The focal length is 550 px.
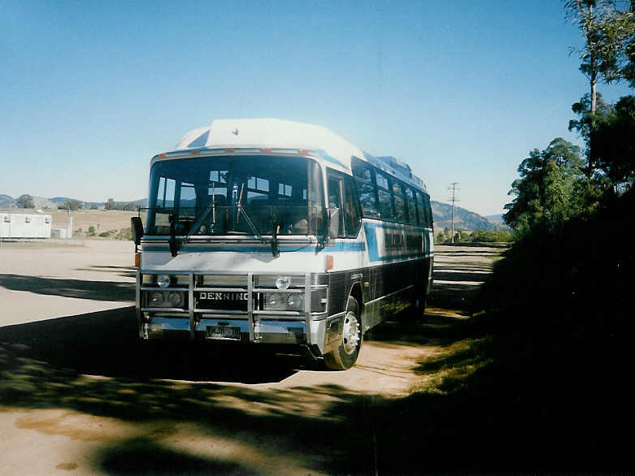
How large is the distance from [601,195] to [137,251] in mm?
7480

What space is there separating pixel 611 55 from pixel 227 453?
996 centimetres

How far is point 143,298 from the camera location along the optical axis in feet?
23.2

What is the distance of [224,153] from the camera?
7.05m

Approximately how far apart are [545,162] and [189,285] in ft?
186

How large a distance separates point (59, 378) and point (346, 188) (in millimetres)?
4509

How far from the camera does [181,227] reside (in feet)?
23.2

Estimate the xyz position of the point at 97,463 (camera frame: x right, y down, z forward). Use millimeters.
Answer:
(-1791, 1843, 4578)

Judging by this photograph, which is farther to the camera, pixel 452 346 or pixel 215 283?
pixel 452 346

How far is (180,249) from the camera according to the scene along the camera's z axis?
22.7ft

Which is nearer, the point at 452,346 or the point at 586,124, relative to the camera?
the point at 452,346

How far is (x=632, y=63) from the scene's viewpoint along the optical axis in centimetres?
1283

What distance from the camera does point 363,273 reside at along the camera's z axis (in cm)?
834

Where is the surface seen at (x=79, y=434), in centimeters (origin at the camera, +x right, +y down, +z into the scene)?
(-222, 183, 524)

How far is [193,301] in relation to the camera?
22.3 feet

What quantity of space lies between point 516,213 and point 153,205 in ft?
187

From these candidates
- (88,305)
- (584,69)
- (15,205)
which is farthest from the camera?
(15,205)

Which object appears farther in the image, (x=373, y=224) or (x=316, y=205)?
(x=373, y=224)

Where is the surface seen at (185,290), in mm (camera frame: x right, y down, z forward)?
(-1616, 644, 6855)

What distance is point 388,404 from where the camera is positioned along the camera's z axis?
638 centimetres

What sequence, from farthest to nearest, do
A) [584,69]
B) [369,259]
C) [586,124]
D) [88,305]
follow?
[586,124] > [584,69] > [88,305] > [369,259]

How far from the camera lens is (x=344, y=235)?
292 inches

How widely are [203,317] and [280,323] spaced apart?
0.97 m
